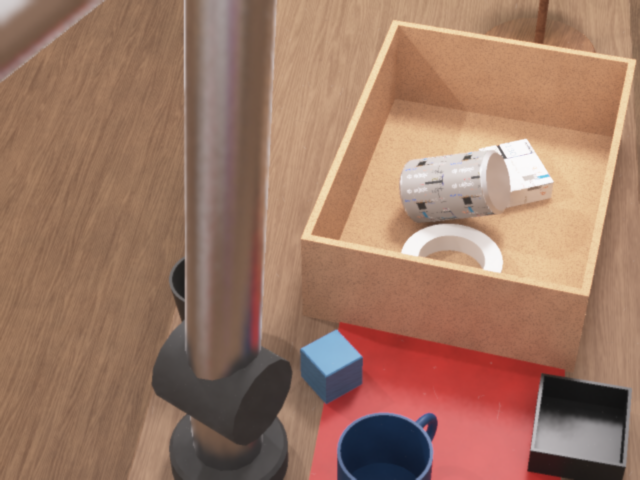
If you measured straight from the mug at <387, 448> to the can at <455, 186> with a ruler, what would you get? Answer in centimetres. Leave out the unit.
33
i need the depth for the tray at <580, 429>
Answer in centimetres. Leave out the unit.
136
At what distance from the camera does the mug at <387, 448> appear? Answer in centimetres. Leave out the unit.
132
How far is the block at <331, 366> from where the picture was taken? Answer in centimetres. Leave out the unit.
137
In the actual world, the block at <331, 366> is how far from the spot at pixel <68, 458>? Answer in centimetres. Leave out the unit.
93
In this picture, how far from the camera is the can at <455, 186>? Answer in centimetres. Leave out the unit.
150
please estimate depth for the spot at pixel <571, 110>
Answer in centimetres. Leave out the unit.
168
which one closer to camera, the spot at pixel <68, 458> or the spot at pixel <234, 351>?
spot at pixel <234, 351>
